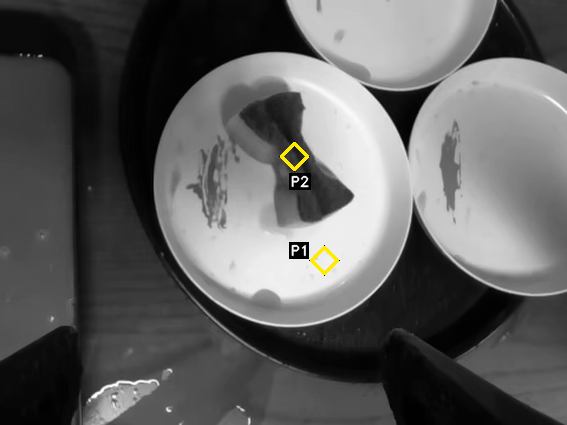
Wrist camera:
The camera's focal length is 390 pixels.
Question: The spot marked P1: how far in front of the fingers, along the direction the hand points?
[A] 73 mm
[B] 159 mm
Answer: B

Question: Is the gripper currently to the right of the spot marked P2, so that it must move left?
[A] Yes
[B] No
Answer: B

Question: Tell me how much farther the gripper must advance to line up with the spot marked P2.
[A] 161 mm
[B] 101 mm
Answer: A

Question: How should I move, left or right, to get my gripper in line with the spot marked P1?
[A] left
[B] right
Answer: B

